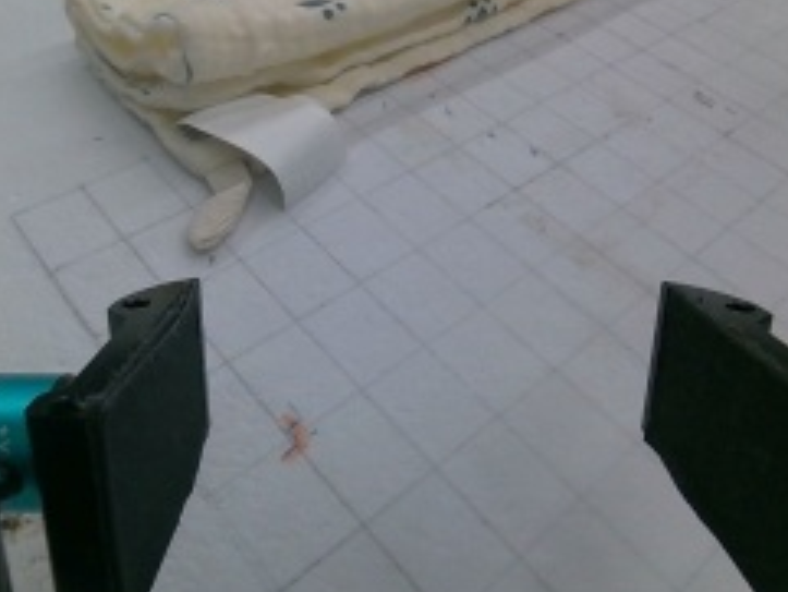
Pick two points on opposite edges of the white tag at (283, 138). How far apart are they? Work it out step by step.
Real span ~ 3.4 cm
Edge pixels: (235, 99), (326, 174)
Span in pixels = sqrt((326 - 235)**2 + (174 - 99)**2) = 118 px
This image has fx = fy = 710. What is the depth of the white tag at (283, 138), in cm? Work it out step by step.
Depth = focal length * real span / span in pixels = 710 * 3.4 / 118 = 20.5 cm
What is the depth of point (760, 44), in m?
0.275
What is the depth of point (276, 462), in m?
0.147
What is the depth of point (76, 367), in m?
0.157
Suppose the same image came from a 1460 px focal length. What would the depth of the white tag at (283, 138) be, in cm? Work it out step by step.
Depth = focal length * real span / span in pixels = 1460 * 3.4 / 118 = 42.1 cm
